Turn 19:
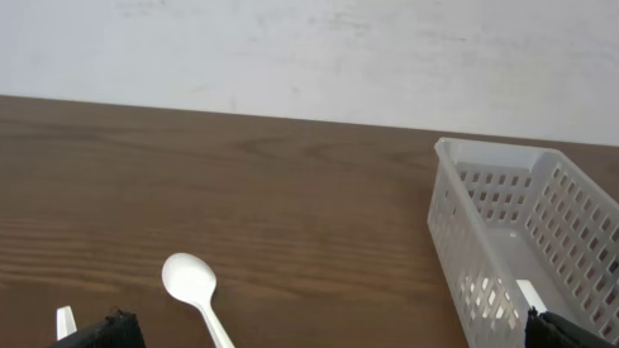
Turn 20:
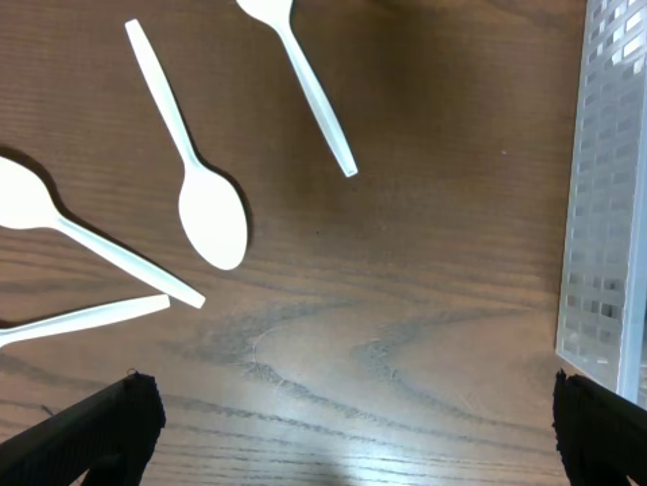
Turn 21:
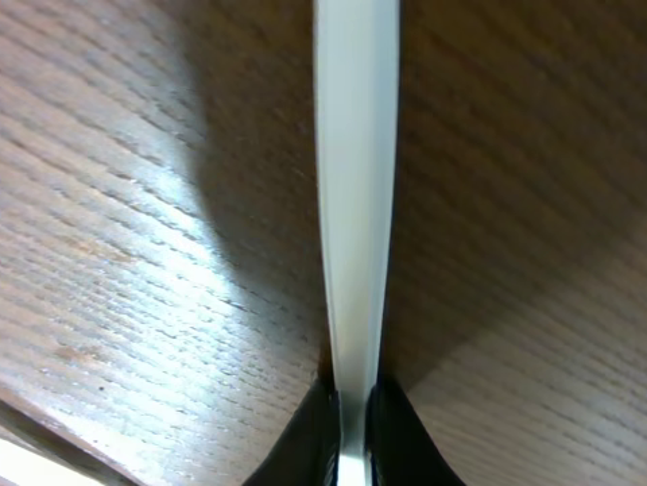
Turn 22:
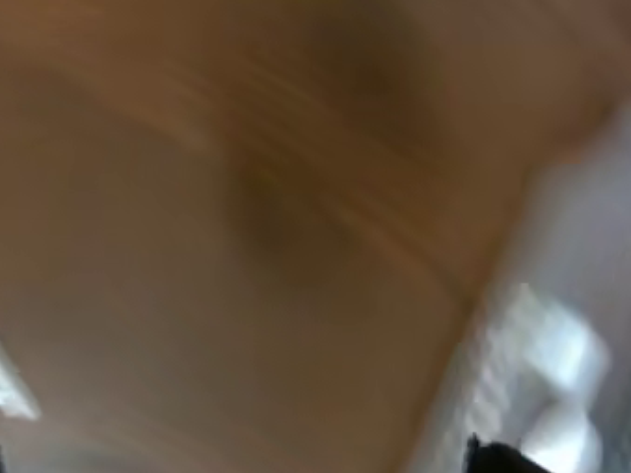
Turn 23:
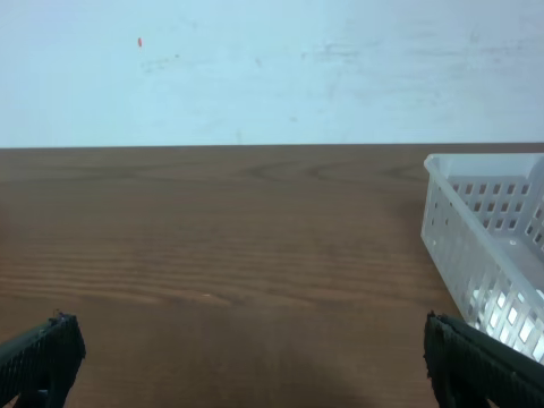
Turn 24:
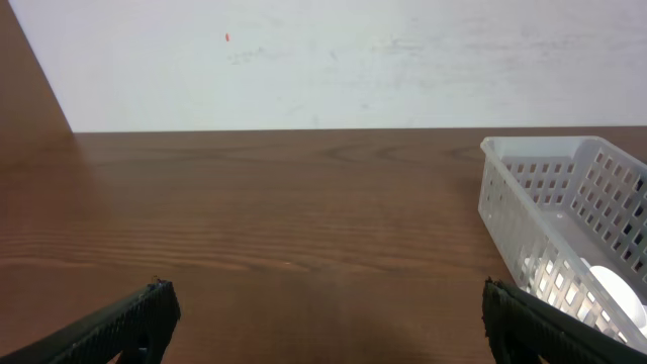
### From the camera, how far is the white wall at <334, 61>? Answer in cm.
54.3 cm

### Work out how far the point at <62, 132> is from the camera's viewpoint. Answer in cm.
62.6 cm

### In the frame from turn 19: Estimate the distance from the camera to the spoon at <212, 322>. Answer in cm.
29.2 cm

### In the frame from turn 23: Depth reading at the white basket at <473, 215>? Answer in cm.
28.7 cm

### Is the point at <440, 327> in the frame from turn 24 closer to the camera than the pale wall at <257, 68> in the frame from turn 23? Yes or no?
yes

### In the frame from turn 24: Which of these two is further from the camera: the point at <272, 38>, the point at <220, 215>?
the point at <272, 38>

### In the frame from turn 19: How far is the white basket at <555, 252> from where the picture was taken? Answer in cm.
36.0 cm

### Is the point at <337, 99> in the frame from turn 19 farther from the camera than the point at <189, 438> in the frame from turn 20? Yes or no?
yes

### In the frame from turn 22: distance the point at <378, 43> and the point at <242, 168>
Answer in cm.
13.3 cm

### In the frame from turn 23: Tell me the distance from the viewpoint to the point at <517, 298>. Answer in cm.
23.0 cm

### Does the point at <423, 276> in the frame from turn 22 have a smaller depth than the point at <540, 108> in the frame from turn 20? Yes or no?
no

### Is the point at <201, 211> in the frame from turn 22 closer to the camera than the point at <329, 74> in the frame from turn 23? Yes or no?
yes

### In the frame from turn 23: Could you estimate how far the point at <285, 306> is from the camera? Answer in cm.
32.3 cm

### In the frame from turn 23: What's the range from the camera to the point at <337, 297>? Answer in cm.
33.3 cm

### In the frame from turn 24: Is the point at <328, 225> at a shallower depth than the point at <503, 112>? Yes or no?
yes

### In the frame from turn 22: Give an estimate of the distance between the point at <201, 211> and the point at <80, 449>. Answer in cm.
16.3 cm

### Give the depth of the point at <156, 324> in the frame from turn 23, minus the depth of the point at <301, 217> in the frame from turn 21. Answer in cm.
23.0 cm

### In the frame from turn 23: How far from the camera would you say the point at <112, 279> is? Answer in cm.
34.9 cm

